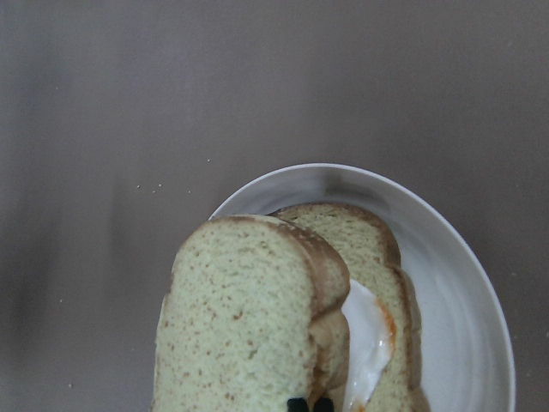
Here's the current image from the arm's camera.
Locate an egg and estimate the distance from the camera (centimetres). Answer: (364,330), 17.6 cm
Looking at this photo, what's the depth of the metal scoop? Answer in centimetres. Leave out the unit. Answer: Metal scoop not found.
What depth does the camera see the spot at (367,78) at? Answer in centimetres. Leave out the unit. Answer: 24.1
